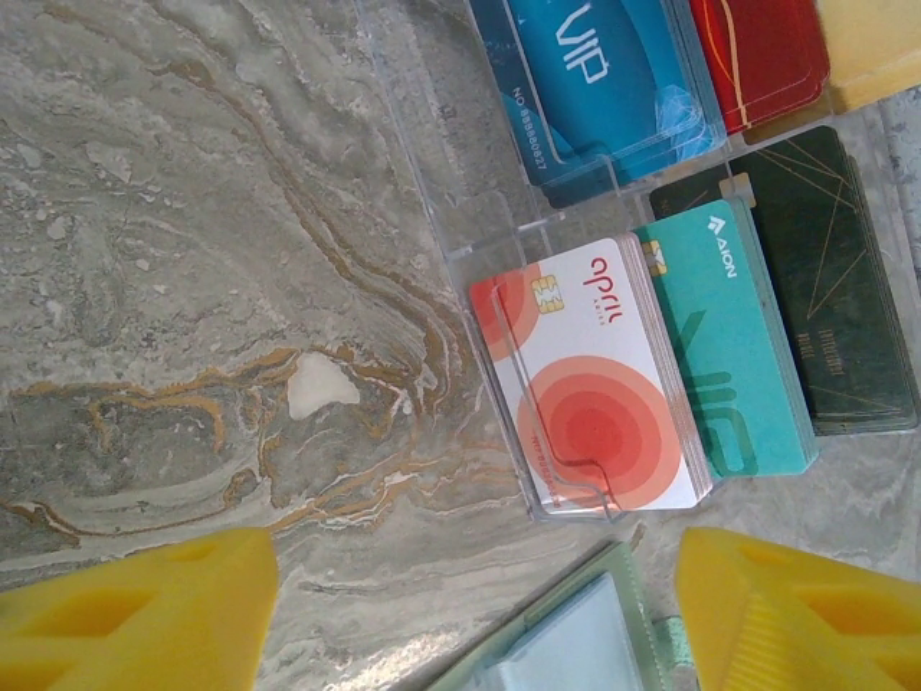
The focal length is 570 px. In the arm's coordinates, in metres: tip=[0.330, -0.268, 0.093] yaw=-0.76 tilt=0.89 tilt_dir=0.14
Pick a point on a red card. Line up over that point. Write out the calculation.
Red card: pixel (766, 53)
Where the gripper would land: (303, 522)
Gap right in the image ≈ 0.083 m
Gap up in the image ≈ 0.125 m
Image right, in the arm's axes = (cos(yaw), sin(yaw)) = (cos(-0.76), sin(-0.76)) = (0.725, -0.689)
Image up, in the arm's axes = (-sin(yaw), cos(yaw)) = (0.689, 0.725)
Move = gap right * image right + gap up * image up = 0.083 * (0.725, -0.689) + 0.125 * (0.689, 0.725) = (0.146, 0.033) m
Target = tip + move = (0.330, -0.268) + (0.146, 0.033) = (0.476, -0.235) m
Distance to move = sqrt(0.146^2 + 0.033^2) = 0.150 m
Lined up before moving (within 0.02 m)? 0.150 >= 0.02, so no
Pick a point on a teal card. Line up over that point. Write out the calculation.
Teal card: pixel (705, 259)
Where the gripper would land: (303, 522)
Gap right in the image ≈ 0.084 m
Gap up in the image ≈ 0.073 m
Image right, in the arm's axes = (cos(yaw), sin(yaw)) = (cos(-0.76), sin(-0.76)) = (0.725, -0.689)
Image up, in the arm's axes = (-sin(yaw), cos(yaw)) = (0.689, 0.725)
Move = gap right * image right + gap up * image up = 0.084 * (0.725, -0.689) + 0.073 * (0.689, 0.725) = (0.111, -0.005) m
Target = tip + move = (0.330, -0.268) + (0.111, -0.005) = (0.441, -0.273) m
Distance to move = sqrt(0.111^2 + (-0.005)^2) = 0.111 m
Lined up before moving (within 0.02 m)? 0.111 >= 0.02, so no
